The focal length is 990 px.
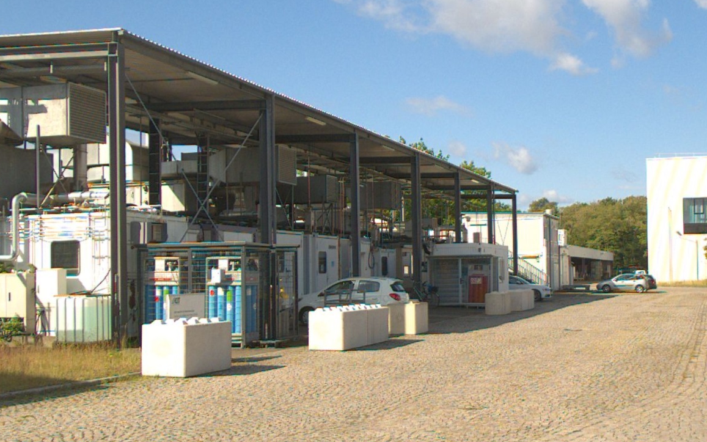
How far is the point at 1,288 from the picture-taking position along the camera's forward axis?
78.4ft

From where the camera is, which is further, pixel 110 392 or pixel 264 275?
pixel 264 275

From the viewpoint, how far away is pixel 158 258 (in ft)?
76.1

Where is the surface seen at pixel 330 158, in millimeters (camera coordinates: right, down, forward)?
(-1042, -2773, 46418)

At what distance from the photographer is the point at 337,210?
47.0 metres

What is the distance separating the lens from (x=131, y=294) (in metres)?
23.5

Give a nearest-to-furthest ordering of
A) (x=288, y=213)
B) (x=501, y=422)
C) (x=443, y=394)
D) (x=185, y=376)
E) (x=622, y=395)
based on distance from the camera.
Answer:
(x=501, y=422) → (x=622, y=395) → (x=443, y=394) → (x=185, y=376) → (x=288, y=213)

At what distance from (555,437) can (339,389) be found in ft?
17.0

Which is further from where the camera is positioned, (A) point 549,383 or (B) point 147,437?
(A) point 549,383

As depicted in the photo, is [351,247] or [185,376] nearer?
[185,376]

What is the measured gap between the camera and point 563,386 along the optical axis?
14.5 m

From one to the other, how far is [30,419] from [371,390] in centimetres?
488

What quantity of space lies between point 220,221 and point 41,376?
59.4ft

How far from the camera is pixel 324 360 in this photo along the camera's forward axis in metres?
18.9

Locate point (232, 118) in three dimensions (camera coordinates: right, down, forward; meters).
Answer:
(-4.33, -3.51, 36.05)

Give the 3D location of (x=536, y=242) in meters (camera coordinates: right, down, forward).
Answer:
(13.84, 1.54, 73.85)

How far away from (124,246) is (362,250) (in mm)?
21917

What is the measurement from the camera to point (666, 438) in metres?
9.18

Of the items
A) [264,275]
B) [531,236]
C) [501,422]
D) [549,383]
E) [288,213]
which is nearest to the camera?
[501,422]

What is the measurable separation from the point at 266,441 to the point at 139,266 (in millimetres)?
14479

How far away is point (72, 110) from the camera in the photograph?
2447 centimetres

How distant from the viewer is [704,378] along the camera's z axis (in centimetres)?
1483

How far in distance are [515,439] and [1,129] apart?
18.7 meters
